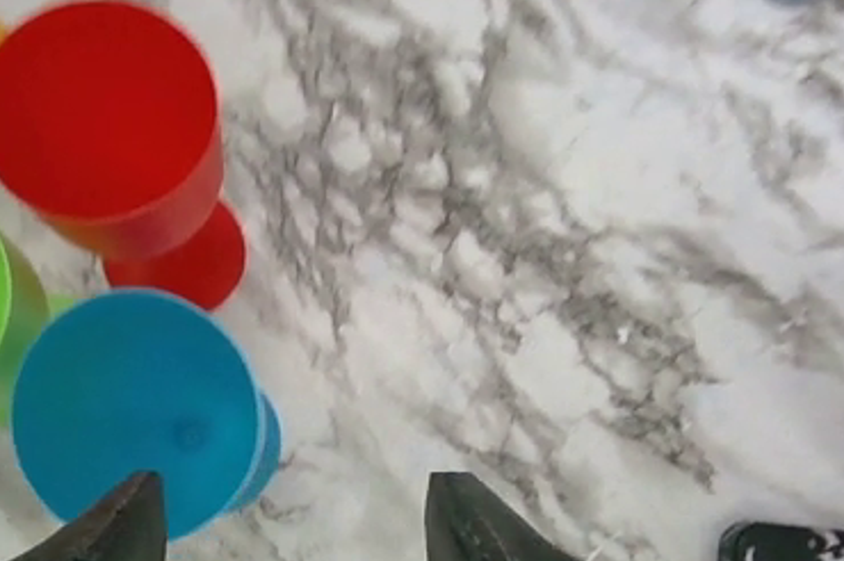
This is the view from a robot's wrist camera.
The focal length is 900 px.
Annotating this image, I draw a line starting at the red cup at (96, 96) and ending at the gripper. Does it head left or right?
right

Nudging the red cup sideways with fingers on its left side in the camera's view: toward the gripper or away from the gripper?
toward the gripper

